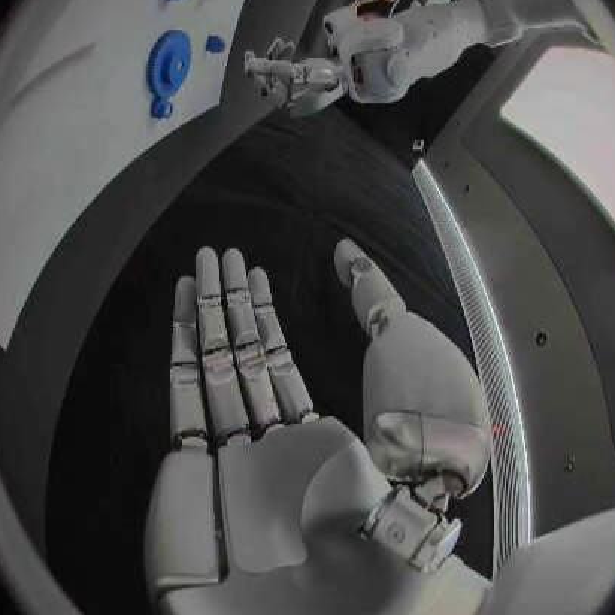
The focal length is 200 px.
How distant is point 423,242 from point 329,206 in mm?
968

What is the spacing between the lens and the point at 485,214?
1.271 metres

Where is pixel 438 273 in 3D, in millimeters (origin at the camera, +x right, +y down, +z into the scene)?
(1050, -216, 1401)

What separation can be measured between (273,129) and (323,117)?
0.915 m

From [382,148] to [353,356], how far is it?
2509 mm

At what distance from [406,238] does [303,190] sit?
2.796ft

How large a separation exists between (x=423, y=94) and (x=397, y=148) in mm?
717

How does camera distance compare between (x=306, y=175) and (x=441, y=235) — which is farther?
(x=441, y=235)

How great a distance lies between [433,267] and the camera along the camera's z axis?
1.407 meters

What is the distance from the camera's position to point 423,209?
6.225ft

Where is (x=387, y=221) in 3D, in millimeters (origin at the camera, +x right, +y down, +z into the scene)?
(572, -498, 1327)

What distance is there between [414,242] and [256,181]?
1208 millimetres

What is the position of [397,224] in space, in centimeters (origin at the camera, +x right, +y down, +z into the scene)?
(68.6, -50.9, 139.0)

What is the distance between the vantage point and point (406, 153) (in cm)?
231.6

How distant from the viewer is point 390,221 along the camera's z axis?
135.0 centimetres

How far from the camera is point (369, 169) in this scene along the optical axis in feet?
5.345

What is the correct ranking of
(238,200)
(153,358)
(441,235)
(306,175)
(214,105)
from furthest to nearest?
(441,235) → (306,175) → (238,200) → (153,358) → (214,105)

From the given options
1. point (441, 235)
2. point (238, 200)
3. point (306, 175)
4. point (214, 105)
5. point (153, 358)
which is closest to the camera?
point (214, 105)

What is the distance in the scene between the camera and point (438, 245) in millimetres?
1663

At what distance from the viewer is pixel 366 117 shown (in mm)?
2155

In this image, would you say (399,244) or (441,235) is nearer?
(399,244)

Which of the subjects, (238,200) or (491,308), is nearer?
(238,200)

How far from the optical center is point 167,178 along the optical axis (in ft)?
0.813
